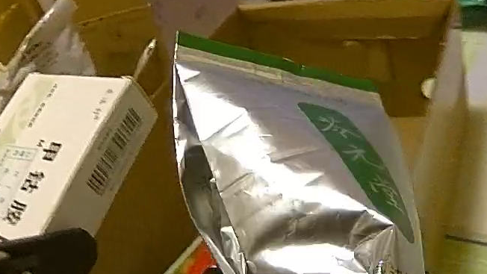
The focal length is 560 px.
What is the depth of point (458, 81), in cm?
43.9
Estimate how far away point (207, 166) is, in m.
0.14
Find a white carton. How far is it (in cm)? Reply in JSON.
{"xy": [54, 159], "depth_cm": 19.6}
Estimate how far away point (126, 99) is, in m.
0.21
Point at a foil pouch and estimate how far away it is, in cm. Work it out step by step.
Pixel: (290, 162)
Edges: (206, 243), (420, 235)
Apparent size = sqrt((420 - 206)^2 + (243 - 235)^2) = 214 px
True size ≈ 4.8 cm
Depth = focal length * true size / apparent size = 560 * 4.8 / 214 = 12.6 cm
